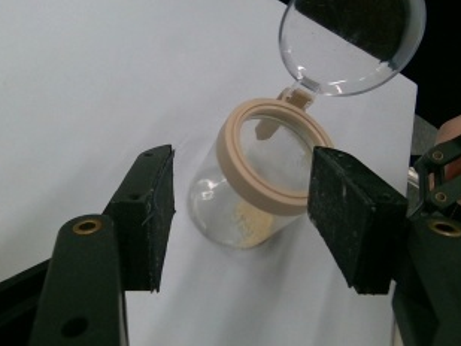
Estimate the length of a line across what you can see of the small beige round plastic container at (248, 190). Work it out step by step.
True span ≈ 13.0 cm
Edge pixels: (222, 244), (304, 94)
Span in pixels = √((304 - 222)² + (244 - 94)²) = 171 px
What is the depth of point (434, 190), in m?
0.170
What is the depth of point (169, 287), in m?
0.232
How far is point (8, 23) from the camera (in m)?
0.301
